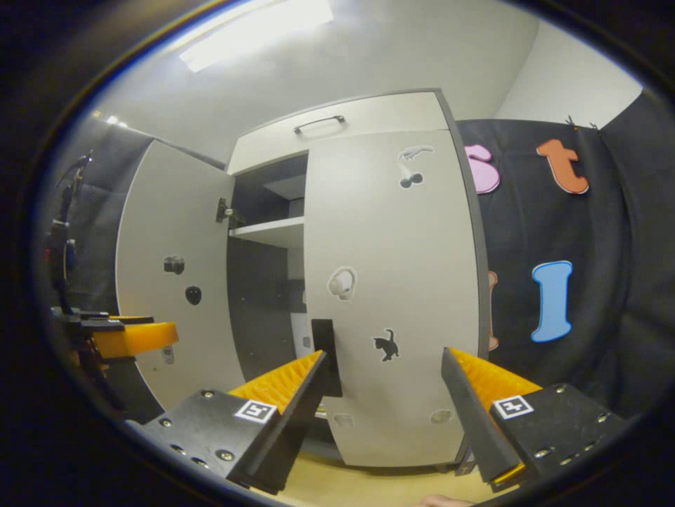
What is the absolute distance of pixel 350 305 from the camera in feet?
1.128

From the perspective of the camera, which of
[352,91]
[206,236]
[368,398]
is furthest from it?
[352,91]

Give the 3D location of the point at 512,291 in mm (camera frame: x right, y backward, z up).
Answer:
(544, -545, -136)

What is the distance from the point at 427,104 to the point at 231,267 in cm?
58.2

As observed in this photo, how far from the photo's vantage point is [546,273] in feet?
1.579

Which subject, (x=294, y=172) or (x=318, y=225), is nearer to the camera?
(x=318, y=225)

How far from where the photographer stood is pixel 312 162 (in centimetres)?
40.6

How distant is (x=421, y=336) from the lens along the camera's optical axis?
0.298 m

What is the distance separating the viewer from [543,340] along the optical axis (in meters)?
0.457

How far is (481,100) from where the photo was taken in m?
1.224

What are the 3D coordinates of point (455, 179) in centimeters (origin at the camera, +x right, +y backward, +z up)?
(18.2, -30.6, 13.7)

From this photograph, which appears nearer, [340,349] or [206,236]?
[340,349]

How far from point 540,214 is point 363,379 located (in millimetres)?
749

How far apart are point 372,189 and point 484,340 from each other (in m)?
0.325

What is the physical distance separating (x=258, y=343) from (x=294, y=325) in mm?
183

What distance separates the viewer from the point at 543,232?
0.496 meters

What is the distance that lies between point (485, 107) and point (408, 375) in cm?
230.6

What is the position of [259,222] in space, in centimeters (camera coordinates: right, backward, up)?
(-21.8, -59.1, 9.6)

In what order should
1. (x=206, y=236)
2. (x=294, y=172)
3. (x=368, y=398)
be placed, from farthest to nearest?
(x=294, y=172), (x=206, y=236), (x=368, y=398)

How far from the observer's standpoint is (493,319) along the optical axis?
0.569 metres

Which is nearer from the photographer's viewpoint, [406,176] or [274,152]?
[406,176]

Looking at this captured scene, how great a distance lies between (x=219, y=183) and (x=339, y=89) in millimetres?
1327

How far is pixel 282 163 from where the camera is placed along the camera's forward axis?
1.503 ft
